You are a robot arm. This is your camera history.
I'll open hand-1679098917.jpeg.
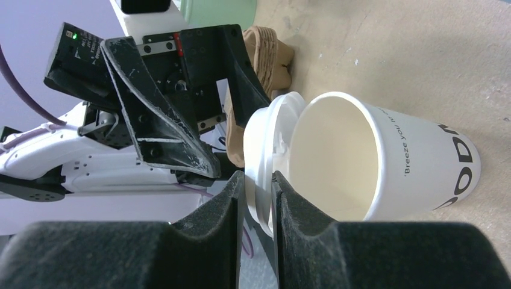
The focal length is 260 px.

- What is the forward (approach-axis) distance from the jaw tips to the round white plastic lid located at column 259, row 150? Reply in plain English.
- About 0.006m along the axis.
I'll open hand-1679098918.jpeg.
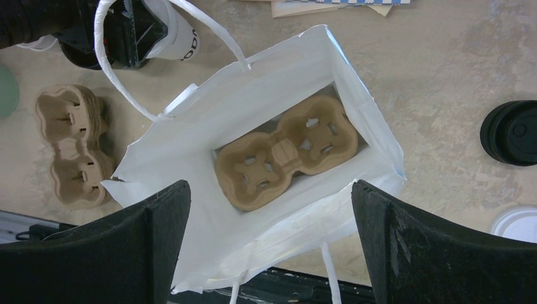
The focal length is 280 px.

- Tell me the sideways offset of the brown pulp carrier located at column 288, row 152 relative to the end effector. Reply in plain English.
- 0.024m to the right, approximately.
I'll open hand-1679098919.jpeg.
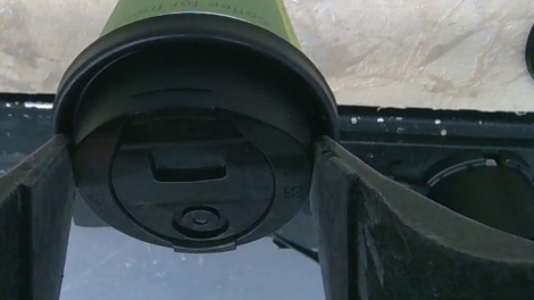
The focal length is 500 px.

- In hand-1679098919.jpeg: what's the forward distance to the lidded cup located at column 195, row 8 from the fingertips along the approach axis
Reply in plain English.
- Looks like 0.023m.
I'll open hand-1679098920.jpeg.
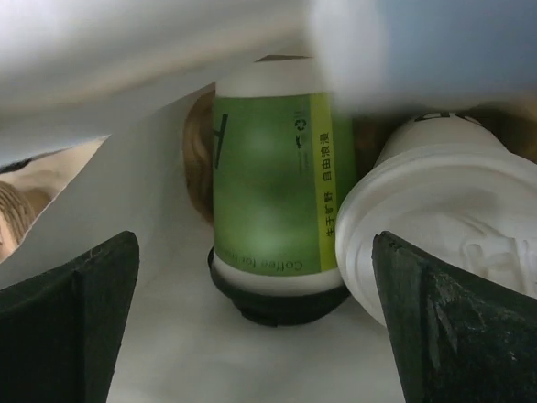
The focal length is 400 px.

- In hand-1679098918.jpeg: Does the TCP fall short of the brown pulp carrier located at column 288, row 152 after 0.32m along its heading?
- No.
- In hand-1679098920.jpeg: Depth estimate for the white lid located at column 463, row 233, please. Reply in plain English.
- Somewhere near 0.153m.
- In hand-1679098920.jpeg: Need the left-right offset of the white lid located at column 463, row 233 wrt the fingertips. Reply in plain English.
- 0.080m to the right or so.
